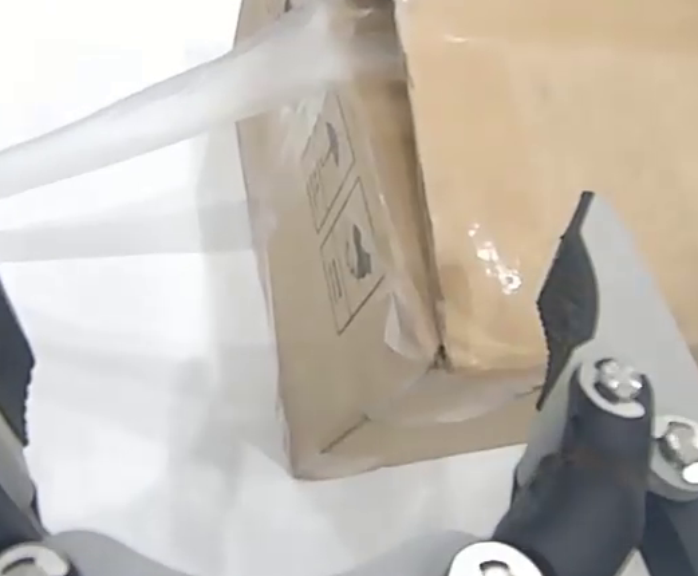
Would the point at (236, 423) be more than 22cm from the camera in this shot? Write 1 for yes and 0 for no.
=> 1
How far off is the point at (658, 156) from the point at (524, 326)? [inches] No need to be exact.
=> 3in
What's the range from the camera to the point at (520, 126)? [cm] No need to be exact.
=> 18cm
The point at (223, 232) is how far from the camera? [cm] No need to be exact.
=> 34cm
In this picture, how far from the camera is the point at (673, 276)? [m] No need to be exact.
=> 0.19m
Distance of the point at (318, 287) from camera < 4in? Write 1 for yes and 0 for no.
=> 0
